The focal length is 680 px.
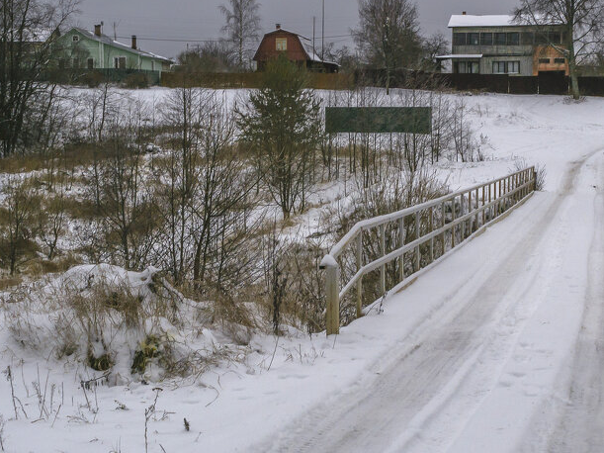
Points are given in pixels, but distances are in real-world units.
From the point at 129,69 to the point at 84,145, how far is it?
1266 inches

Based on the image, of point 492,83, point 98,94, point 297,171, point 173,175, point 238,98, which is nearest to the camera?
point 173,175

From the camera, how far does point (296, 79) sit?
26043 mm

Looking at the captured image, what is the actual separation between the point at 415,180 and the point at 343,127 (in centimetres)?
1557

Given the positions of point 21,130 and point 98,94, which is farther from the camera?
point 98,94

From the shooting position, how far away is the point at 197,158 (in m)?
12.8

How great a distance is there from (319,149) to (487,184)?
48.3 ft

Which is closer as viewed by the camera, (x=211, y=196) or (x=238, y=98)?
(x=211, y=196)

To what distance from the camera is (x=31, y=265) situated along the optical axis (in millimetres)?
15704

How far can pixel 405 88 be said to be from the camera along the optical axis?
142 feet

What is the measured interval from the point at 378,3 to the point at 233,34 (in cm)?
1537

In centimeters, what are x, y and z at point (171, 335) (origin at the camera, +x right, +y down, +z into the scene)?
(-119, 99, 644)

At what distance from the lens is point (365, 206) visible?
1369cm

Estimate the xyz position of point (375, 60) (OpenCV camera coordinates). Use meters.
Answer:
(7.39, -16.70, 67.30)

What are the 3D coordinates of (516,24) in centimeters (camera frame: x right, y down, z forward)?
(2321, -2186, 7113)

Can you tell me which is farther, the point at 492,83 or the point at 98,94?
the point at 492,83

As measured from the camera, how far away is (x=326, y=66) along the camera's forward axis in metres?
78.1

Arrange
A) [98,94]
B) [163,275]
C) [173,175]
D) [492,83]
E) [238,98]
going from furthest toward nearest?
[492,83], [98,94], [238,98], [173,175], [163,275]

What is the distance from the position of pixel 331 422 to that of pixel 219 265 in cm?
785

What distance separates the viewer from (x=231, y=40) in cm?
7094

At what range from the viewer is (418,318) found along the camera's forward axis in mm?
8235

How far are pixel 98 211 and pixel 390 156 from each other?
54.1ft

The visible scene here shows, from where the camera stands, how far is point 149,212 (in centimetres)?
1318
